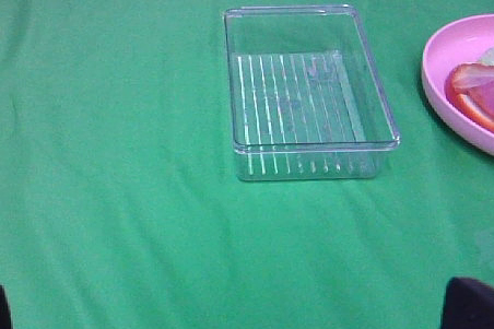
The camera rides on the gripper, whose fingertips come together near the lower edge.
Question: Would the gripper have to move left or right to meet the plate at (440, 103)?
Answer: right

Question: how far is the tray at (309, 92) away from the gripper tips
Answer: 438 millimeters

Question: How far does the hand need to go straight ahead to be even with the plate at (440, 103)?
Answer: 376 millimeters

